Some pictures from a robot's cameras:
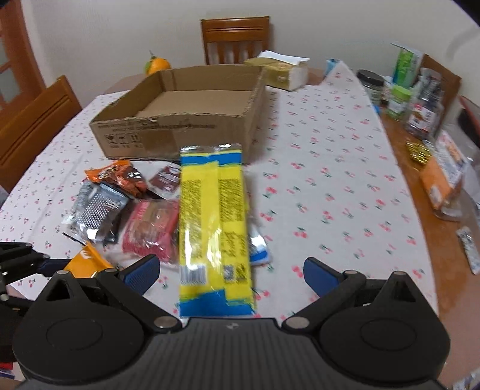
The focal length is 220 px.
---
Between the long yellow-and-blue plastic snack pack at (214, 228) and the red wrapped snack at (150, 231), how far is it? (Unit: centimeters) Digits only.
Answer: 7.1
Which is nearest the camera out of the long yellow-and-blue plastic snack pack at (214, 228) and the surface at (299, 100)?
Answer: long yellow-and-blue plastic snack pack at (214, 228)
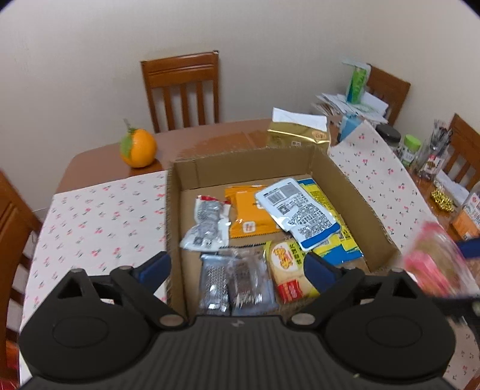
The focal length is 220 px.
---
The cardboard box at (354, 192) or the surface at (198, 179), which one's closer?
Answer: cardboard box at (354, 192)
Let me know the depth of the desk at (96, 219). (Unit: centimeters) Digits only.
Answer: 33.5
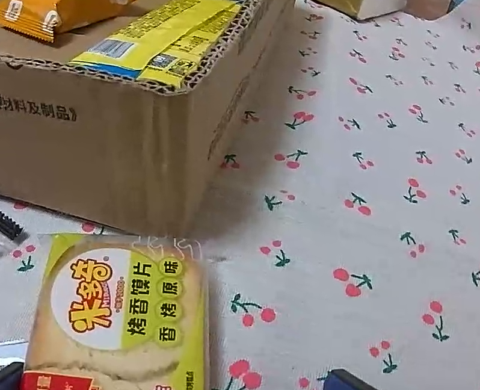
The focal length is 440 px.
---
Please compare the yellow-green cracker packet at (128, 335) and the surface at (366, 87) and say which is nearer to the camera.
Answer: yellow-green cracker packet at (128, 335)
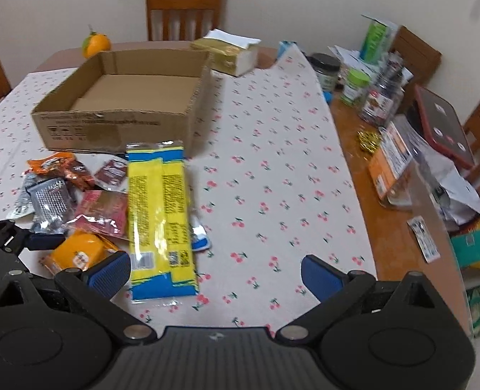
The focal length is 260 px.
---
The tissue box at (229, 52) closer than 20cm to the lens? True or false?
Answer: false
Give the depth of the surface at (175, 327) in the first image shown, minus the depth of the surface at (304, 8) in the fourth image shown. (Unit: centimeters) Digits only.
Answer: -104.6
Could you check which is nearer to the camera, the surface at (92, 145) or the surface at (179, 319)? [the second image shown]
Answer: surface at (179, 319)
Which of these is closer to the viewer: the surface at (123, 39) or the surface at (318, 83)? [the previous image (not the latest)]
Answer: surface at (123, 39)
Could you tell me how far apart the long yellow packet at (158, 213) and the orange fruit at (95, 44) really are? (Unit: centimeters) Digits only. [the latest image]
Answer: 55.3
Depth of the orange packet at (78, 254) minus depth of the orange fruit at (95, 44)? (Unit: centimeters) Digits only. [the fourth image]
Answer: -29.2
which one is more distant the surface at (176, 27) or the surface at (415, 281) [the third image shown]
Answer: surface at (176, 27)
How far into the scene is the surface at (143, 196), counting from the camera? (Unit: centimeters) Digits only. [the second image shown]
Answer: 37.6
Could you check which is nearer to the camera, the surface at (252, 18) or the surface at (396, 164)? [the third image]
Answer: surface at (252, 18)
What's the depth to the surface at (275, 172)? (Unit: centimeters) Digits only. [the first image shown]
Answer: 29.3
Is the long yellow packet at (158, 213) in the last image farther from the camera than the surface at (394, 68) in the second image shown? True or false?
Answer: false
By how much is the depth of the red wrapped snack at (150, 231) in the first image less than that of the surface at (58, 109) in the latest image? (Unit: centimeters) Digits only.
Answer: 14.0
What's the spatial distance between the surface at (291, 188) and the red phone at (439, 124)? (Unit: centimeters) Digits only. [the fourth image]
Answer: 22.4
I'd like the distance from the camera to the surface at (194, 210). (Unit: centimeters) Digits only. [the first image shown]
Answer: 21.5
